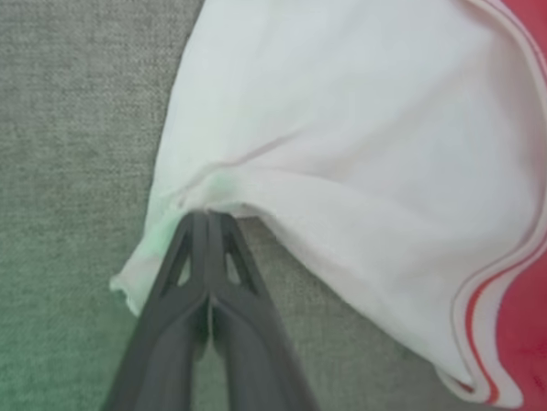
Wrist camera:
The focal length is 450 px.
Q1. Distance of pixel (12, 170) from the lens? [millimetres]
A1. 106 mm, roughly.

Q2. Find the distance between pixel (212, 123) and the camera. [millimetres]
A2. Around 121 mm.

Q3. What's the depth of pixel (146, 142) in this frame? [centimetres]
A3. I'd estimate 11.8 cm.

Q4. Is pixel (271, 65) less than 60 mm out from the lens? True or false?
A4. false

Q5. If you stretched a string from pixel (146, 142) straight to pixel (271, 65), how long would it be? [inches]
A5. My estimate is 1.7 in.

